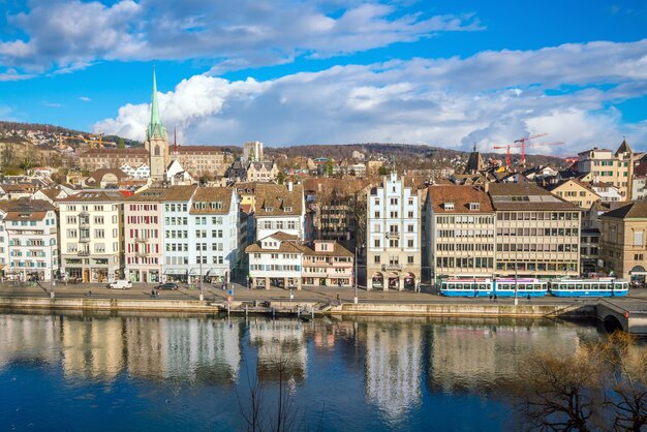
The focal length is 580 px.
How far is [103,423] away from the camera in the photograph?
41.3m

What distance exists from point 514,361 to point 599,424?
17260mm

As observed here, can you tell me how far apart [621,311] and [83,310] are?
6312cm

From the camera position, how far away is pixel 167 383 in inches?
1914

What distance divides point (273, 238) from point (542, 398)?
44.6m

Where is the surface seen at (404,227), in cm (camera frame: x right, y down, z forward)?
(1075, 157, 7650)

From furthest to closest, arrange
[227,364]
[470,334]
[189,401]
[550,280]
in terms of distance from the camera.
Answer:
[550,280] → [470,334] → [227,364] → [189,401]

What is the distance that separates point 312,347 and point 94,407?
21.5 m

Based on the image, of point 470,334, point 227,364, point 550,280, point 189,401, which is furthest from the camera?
point 550,280

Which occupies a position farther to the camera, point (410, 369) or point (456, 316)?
point (456, 316)

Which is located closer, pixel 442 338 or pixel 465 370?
pixel 465 370

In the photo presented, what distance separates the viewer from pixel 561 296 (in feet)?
238

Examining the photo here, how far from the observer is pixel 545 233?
75688 mm

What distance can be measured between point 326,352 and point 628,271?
45.3m

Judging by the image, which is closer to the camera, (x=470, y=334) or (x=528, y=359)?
(x=528, y=359)

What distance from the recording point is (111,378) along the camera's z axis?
4984 centimetres

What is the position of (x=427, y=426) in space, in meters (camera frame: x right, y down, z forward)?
(7.38, 14.94, 41.03)

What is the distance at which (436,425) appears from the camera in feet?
135

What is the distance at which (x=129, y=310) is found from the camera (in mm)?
72250

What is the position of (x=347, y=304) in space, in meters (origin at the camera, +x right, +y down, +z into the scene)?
(2.91, 10.60, 69.25)

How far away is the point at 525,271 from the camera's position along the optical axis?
75.8 metres

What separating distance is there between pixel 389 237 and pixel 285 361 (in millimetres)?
28316

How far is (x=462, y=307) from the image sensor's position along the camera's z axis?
6862cm
